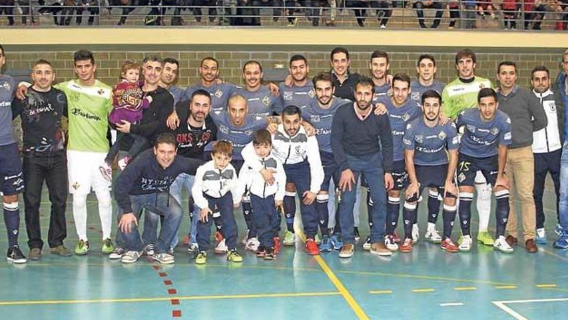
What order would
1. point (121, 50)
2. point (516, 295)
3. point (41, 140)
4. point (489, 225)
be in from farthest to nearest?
point (121, 50) > point (489, 225) > point (41, 140) > point (516, 295)

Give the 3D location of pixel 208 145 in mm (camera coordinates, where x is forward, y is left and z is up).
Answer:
(8148, 816, 154)

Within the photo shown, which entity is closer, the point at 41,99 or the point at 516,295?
the point at 516,295

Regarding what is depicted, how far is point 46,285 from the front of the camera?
694 cm

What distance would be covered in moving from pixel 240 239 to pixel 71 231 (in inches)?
91.3

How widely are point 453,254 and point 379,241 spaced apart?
2.68 feet

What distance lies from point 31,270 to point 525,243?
17.2ft

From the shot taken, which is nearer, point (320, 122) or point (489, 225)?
point (320, 122)

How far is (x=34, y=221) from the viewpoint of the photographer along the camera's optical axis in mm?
7973

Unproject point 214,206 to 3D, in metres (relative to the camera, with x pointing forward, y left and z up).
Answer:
(7.93, 0.73, -0.48)

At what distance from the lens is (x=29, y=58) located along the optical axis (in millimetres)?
18258

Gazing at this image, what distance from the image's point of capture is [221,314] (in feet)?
19.8

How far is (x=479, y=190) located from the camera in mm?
8580

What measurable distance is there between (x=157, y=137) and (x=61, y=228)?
5.14ft

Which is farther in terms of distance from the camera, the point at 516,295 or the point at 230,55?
the point at 230,55

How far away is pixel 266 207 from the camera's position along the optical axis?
7946mm

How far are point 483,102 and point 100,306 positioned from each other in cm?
437

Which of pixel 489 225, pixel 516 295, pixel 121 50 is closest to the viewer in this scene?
pixel 516 295

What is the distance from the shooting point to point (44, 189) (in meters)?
14.8

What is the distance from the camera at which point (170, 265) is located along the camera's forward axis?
25.3 feet

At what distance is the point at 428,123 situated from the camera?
809 centimetres

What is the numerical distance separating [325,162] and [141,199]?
2.04 m

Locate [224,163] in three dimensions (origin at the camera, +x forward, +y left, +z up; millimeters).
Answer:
(7680, 601, -30)
